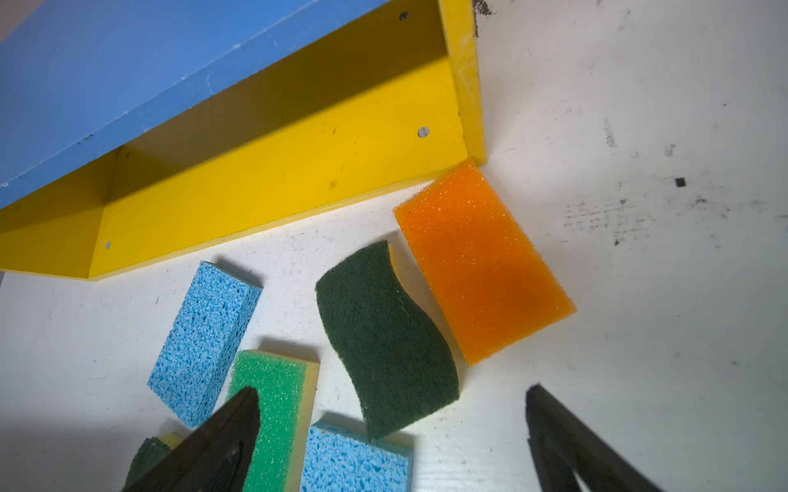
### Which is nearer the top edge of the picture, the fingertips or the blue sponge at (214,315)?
the blue sponge at (214,315)

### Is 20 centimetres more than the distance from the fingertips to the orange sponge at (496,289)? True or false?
true

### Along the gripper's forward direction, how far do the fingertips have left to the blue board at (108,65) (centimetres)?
12.4 centimetres

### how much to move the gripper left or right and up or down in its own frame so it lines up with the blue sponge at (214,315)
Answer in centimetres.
left by 16.2 centimetres; down by 8.4 centimetres

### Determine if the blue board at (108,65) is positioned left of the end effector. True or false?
true

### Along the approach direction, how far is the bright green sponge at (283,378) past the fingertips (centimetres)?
8.1 centimetres

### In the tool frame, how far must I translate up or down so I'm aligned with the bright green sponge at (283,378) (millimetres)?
down by 92 millimetres

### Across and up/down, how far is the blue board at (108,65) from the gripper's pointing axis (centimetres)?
left by 16.1 centimetres; up by 10.1 centimetres

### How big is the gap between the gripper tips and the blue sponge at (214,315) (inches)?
9.0 inches

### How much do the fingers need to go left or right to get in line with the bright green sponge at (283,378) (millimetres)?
left by 80 millimetres

